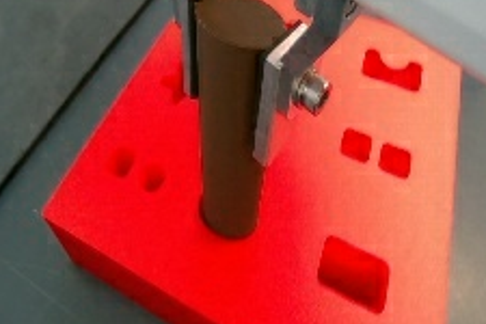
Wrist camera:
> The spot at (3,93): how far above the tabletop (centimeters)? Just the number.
3.5
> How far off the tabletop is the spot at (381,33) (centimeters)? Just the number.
4.9
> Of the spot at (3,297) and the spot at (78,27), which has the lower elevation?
spot at (3,297)
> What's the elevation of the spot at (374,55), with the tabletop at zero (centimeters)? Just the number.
4.6
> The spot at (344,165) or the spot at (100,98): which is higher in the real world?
spot at (344,165)
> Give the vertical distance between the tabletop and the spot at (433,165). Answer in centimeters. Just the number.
4.9
